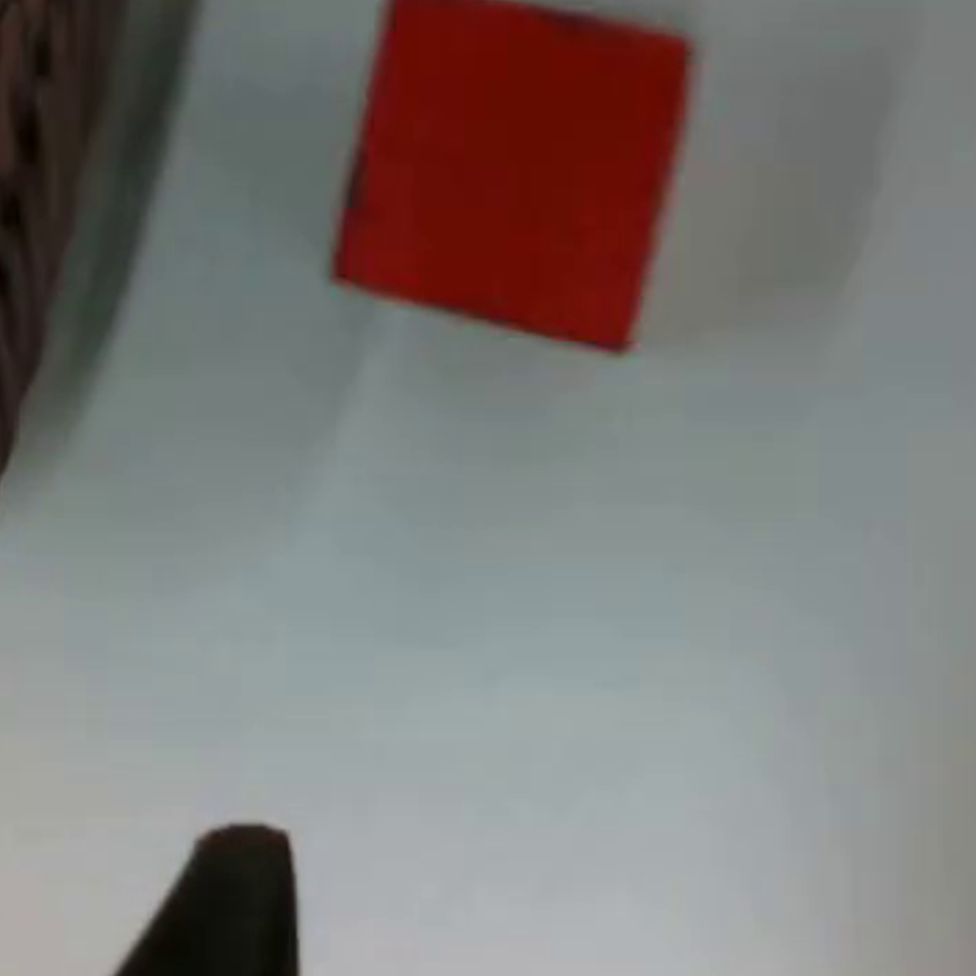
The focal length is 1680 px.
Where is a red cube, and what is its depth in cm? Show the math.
Position in the image: (514, 162)
Opposite edges: (478, 320), (549, 6)
Span in the image = √((549 - 478)² + (320 - 6)²) = 322 px
True span ≈ 4.9 cm
Depth = focal length · true span / span in the image = 1680 · 4.9 / 322 = 25.6 cm
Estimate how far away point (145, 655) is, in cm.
32.2
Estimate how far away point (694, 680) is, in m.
0.305
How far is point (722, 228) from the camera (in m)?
0.302
